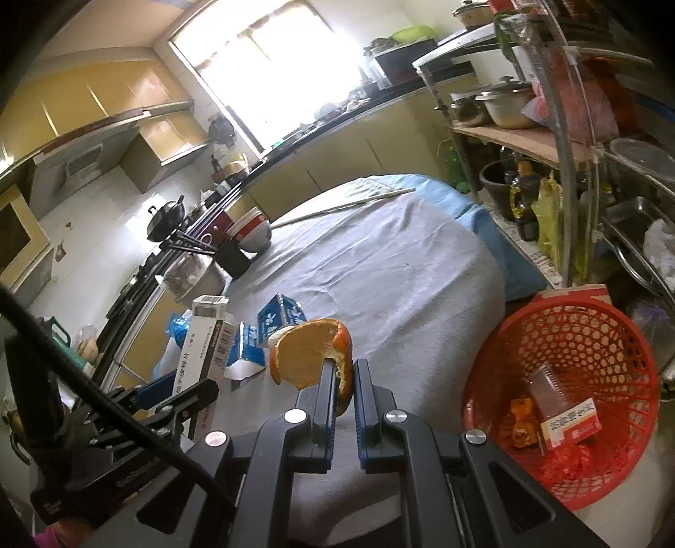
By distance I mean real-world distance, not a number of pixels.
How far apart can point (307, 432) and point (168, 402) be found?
0.126 meters

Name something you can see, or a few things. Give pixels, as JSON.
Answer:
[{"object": "red basket", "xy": [633, 337]}]

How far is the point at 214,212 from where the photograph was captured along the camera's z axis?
125.4 cm

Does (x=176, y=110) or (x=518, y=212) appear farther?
(x=176, y=110)

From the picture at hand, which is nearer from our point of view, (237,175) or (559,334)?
(559,334)

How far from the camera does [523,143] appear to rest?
1.415ft

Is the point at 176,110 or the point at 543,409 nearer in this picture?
the point at 543,409

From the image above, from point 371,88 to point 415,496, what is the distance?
205.7 centimetres

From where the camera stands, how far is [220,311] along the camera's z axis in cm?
19.7

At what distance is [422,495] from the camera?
45mm

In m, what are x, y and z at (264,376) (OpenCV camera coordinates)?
(-0.110, 0.113, 0.347)

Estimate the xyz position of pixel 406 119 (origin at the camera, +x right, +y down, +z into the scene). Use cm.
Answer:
(38.8, -107.4, 126.4)

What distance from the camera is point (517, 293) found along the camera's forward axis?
1.209 feet

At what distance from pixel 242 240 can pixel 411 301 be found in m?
0.537

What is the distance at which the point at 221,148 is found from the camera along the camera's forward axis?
1822 mm

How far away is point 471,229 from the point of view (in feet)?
1.004

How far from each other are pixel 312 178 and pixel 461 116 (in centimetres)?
107.2

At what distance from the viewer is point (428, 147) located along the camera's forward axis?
136.8 centimetres
